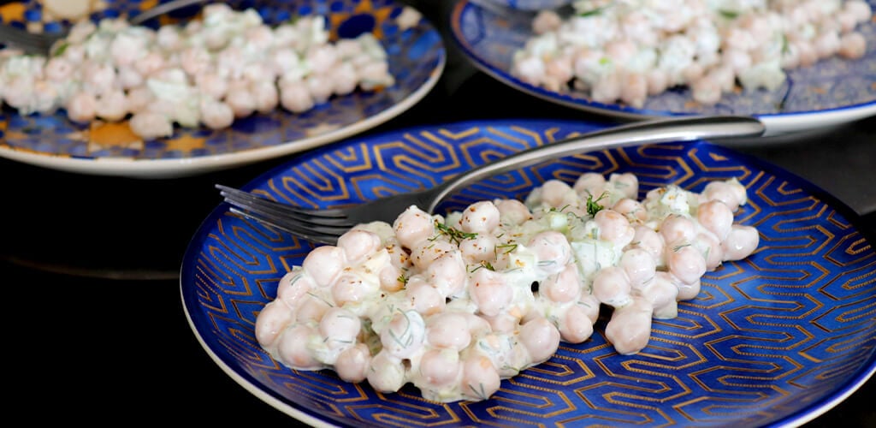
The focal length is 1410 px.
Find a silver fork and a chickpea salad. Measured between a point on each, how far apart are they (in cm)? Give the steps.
Silver fork: pixel (435, 194), depth: about 47.6 cm
Chickpea salad: pixel (500, 282), depth: about 40.3 cm
Gap across the image: about 3.2 cm
Depth gap = 47.6 - 40.3 = 7.3 cm
Distance = sqrt(gap across the image^2 + depth gap^2) = sqrt(3.2^2 + 7.3^2) = 8.0 cm
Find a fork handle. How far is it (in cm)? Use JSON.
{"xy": [612, 142], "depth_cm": 47.8}
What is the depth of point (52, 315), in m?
0.456
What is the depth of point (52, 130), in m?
0.552
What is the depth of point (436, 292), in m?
0.399
